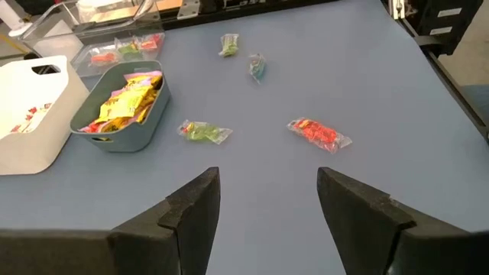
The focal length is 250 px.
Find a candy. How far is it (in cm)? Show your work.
Location: (330, 140)
Edge pixels: (294, 120), (342, 147)
Apparent size = sqrt((342 - 294)^2 + (147 - 120)^2) = 55 px
Physical size ≈ 7.4 cm
Distance = focal length * physical size / apparent size = 250 * 7.4 / 55 = 33.6 cm
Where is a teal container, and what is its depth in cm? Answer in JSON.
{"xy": [127, 140], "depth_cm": 34.3}
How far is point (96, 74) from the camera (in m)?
0.517
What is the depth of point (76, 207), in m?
0.327
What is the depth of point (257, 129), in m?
0.356
